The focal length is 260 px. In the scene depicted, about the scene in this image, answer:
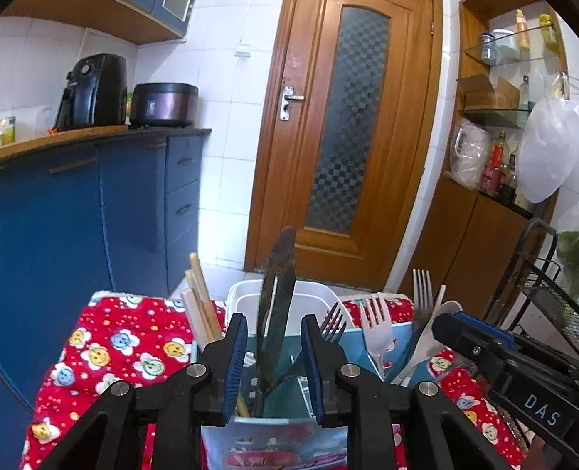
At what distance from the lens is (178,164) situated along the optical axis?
0.989m

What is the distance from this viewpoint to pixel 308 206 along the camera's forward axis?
4.419 ft

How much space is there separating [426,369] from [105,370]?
1.118 ft

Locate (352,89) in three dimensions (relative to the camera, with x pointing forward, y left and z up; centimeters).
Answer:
(110.0, -31.7, 72.7)

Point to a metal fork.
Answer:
[333, 315]

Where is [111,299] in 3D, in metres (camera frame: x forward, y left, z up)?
(0.307, 0.265, -0.092)

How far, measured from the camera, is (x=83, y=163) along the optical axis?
436 millimetres

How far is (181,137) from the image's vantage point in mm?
944

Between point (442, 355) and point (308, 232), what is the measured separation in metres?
1.100

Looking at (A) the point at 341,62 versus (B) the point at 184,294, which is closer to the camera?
(B) the point at 184,294

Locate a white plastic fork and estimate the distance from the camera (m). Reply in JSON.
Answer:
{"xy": [377, 324], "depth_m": 0.175}

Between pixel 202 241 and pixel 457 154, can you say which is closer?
pixel 457 154

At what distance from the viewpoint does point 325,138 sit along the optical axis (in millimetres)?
1208

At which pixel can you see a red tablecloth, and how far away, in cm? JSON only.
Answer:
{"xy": [115, 344], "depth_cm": 24.5}

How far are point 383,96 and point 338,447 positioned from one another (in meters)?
1.358

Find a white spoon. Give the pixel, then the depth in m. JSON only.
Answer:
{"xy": [424, 348], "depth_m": 0.179}

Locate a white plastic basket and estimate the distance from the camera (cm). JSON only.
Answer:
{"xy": [311, 299], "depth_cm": 31.6}

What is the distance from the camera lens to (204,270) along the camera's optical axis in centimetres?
142.2

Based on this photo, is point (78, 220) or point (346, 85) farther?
point (346, 85)

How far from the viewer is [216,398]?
6.2cm

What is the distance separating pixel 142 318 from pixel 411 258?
128.7cm

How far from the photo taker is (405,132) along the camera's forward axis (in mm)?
1153

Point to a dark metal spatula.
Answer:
(275,303)
